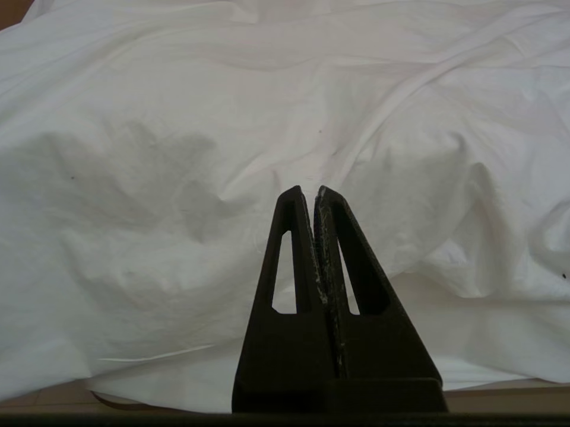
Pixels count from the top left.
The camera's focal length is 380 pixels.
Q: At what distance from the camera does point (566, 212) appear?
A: 11.2 inches
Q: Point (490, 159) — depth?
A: 10.8 inches
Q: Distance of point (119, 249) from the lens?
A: 12.9 inches
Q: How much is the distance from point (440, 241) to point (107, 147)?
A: 11.1 inches
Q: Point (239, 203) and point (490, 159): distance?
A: 7.4 inches
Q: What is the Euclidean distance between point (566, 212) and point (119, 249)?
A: 14.1 inches
